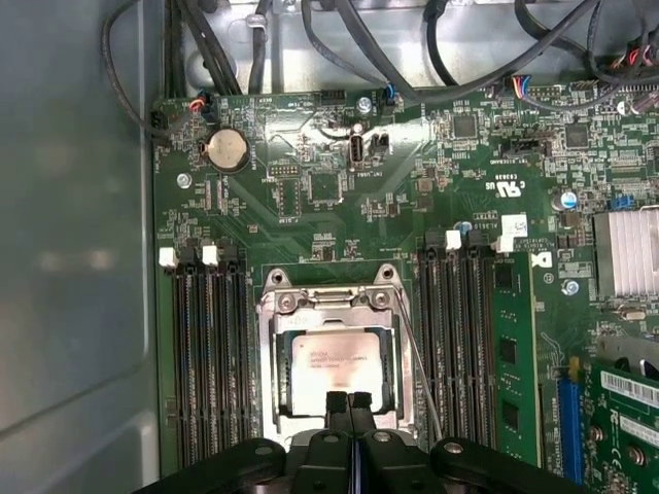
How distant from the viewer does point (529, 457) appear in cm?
17.5

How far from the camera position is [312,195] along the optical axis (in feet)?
0.688

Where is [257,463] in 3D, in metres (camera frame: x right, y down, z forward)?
(-0.017, 0.053, 0.101)

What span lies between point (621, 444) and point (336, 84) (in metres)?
0.215

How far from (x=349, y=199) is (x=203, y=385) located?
119mm

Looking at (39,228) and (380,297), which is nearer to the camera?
(39,228)

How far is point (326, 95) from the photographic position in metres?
0.209

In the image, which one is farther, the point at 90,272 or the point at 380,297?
the point at 380,297

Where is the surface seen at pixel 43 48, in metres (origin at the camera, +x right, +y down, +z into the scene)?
(-0.095, -0.068, 0.136)

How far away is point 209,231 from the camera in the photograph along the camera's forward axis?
8.24 inches

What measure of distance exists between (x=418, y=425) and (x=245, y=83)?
20.5 centimetres

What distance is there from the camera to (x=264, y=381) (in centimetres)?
20.3

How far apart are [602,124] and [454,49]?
0.287 ft

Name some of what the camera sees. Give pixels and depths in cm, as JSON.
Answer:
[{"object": "cpu", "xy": [330, 355], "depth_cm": 19.7}]

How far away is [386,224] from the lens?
0.209 metres

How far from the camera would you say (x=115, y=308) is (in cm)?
17.4

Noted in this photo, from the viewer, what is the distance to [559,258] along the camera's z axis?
20.7cm

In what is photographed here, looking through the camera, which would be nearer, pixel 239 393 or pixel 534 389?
pixel 534 389
